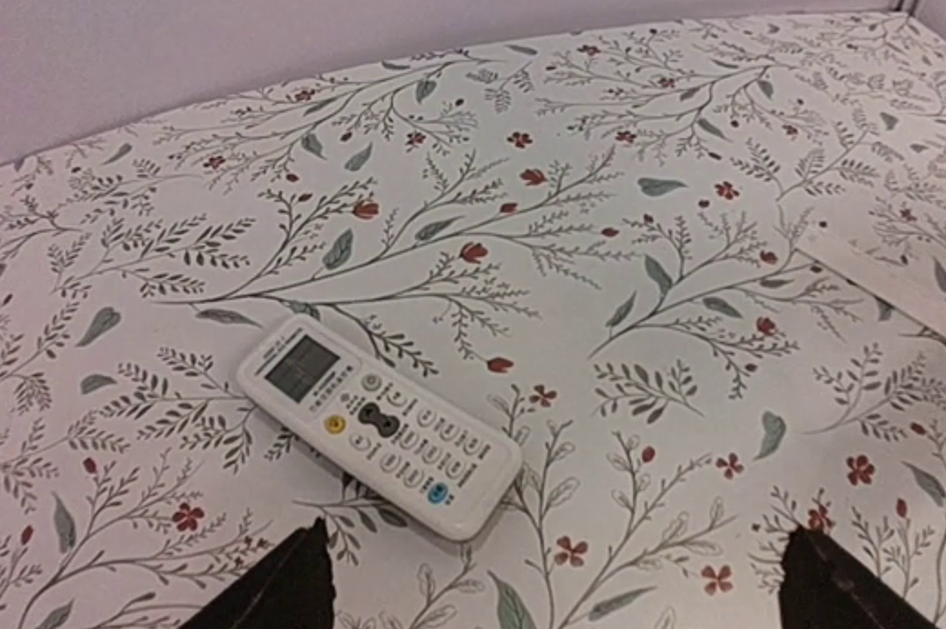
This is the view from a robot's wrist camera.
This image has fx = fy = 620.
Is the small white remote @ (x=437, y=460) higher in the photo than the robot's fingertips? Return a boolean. true
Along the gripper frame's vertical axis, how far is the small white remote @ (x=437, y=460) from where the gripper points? down by 88 mm
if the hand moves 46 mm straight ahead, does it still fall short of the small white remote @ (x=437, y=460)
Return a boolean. true
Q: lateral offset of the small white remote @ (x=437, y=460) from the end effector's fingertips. left by 47 mm
